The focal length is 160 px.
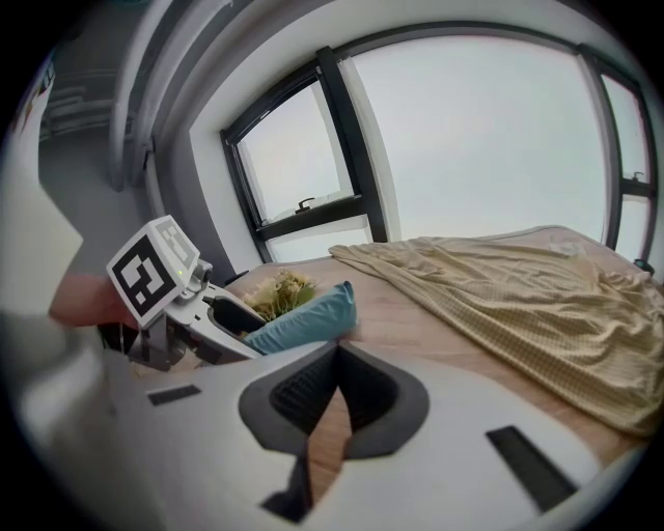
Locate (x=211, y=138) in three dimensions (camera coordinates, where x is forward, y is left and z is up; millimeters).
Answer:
(784, 921, 914)

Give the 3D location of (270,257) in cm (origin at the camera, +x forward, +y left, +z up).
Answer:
(123.1, 54.2, 3.8)

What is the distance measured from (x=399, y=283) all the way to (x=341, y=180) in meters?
0.733

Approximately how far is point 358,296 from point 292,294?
13.7cm

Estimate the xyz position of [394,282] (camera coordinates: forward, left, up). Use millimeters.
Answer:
(306, -119, -41)

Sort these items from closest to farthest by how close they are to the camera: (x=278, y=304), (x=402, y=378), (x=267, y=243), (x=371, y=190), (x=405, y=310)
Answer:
(x=402, y=378) < (x=405, y=310) < (x=278, y=304) < (x=371, y=190) < (x=267, y=243)

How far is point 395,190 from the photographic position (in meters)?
0.742

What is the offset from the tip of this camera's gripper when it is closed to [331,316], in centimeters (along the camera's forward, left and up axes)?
(8.8, -0.1, -1.7)

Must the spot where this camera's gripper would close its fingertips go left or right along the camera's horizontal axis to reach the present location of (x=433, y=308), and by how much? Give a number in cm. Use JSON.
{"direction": "right", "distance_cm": 15.5}

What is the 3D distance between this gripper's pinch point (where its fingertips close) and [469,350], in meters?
0.175

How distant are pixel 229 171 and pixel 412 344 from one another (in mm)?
1419

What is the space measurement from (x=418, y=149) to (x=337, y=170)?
17.20 inches

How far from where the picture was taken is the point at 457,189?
61.4 centimetres

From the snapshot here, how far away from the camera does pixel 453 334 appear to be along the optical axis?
0.543 feet

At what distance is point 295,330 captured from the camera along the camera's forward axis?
18.1 cm

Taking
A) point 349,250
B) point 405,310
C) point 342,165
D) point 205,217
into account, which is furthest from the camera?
point 205,217

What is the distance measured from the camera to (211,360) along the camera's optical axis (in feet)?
0.383

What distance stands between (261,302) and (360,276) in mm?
237

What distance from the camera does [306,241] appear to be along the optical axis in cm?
107.3

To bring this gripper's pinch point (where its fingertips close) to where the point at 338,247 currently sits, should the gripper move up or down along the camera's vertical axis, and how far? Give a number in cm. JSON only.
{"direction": "up", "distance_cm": 11.1}

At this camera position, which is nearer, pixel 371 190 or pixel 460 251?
pixel 460 251

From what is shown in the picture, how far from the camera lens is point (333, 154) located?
771 mm

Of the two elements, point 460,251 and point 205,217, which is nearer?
point 460,251

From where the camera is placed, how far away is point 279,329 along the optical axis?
0.181 meters

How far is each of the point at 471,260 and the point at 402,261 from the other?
0.513ft

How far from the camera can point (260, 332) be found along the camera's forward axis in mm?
179
